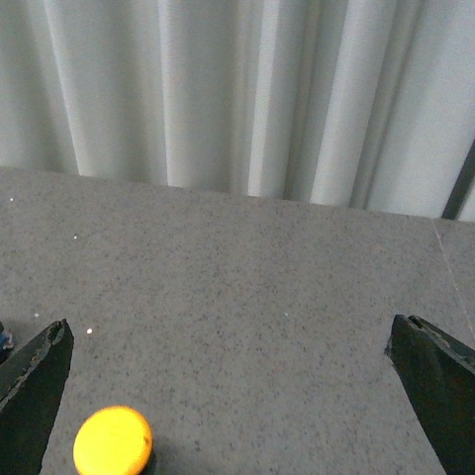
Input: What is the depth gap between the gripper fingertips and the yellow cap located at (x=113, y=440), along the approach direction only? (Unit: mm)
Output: Approx. 44 millimetres.
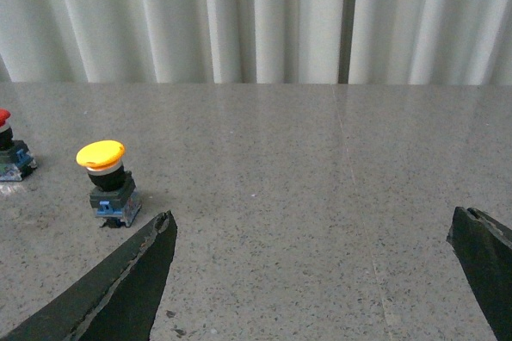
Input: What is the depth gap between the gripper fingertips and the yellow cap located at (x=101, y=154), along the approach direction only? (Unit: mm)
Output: Approx. 172 millimetres.
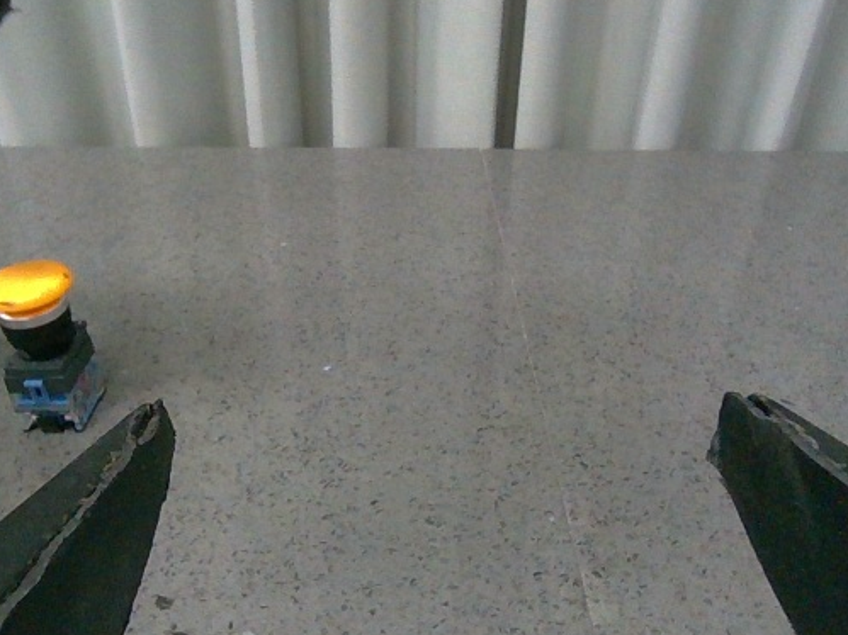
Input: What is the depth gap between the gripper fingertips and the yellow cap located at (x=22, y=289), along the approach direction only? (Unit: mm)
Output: Approx. 172 millimetres.
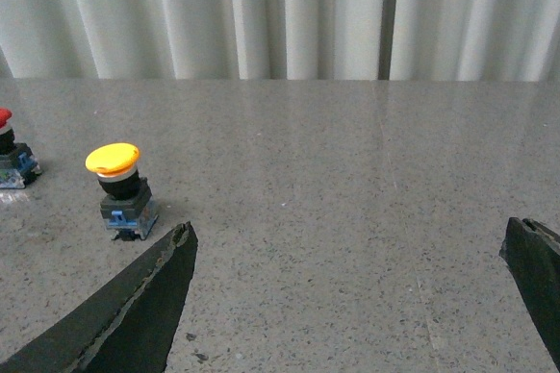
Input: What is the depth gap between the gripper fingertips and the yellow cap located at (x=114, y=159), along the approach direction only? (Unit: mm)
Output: Approx. 172 millimetres.
